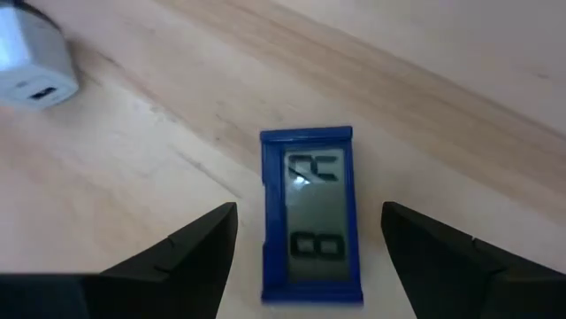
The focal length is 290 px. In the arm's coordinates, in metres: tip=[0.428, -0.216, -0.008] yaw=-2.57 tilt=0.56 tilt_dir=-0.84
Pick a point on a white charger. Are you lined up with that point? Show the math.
White charger: pixel (38, 78)
Where the gripper would land: (312, 212)
Error right in the picture ≈ -0.111 m
Error up in the picture ≈ 0.055 m
Picture right, in the arm's axes = (cos(yaw), sin(yaw)) = (cos(-2.57), sin(-2.57)) = (-0.841, -0.541)
Picture up, in the arm's axes = (-sin(yaw), cos(yaw)) = (0.541, -0.841)
Move = error right × picture right + error up × picture up = -0.111 × (-0.841, -0.541) + 0.055 × (0.541, -0.841) = (0.123, 0.014) m
New position = tip + move = (0.428, -0.216) + (0.123, 0.014) = (0.551, -0.202) m
Length of the move = √(0.123² + 0.014²) = 0.124 m
Lined up (within 0.02 m)? 0.124 ≥ 0.02, so no
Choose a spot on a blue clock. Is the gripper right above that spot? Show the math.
Blue clock: pixel (311, 255)
Where the gripper would land: (312, 212)
Error right in the picture ≈ 0.000 m
Error up in the picture ≈ -0.014 m
Picture right, in the arm's axes = (cos(yaw), sin(yaw)) = (cos(-2.57), sin(-2.57)) = (-0.841, -0.541)
Picture up, in the arm's axes = (-sin(yaw), cos(yaw)) = (0.541, -0.841)
Move = error right × picture right + error up × picture up = 0.000 × (-0.841, -0.541) + (-0.014) × (0.541, -0.841) = (-0.008, 0.012) m
New position = tip + move = (0.428, -0.216) + (-0.008, 0.012) = (0.420, -0.204) m
Length of the move = √((-0.008)² + 0.012²) = 0.014 m
Lined up (within 0.02 m)? 0.014 < 0.02, so yes
